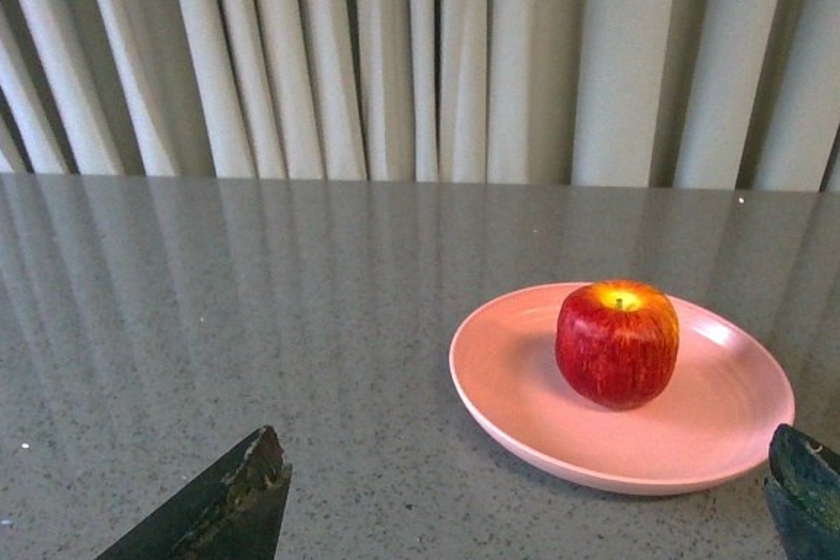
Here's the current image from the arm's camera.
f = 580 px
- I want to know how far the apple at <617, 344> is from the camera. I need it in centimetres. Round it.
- About 30 cm from the camera.
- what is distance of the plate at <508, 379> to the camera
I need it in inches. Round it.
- It's about 14 in away.
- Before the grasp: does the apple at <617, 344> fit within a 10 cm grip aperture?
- Yes.
